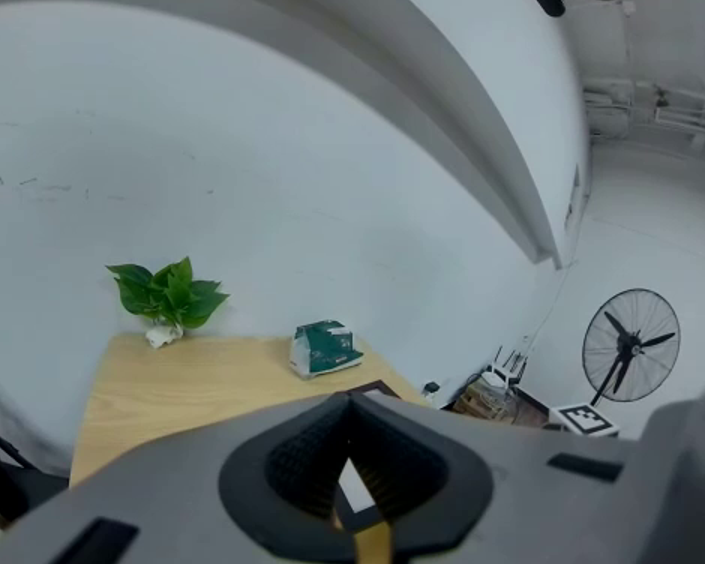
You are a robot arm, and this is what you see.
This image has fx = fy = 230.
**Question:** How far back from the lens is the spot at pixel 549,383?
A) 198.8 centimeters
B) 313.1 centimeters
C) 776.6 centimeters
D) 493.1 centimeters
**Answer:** A) 198.8 centimeters

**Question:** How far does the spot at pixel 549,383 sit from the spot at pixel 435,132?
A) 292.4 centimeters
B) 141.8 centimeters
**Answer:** A) 292.4 centimeters

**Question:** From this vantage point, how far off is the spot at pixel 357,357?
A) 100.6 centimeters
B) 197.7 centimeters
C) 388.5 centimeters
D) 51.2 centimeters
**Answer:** D) 51.2 centimeters

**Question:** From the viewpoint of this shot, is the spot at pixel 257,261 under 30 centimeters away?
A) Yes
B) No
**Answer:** B) No

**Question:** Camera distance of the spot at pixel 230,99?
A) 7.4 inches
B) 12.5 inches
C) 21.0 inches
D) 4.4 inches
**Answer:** B) 12.5 inches

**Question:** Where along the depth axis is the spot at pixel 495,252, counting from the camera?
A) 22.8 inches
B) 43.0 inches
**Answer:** B) 43.0 inches

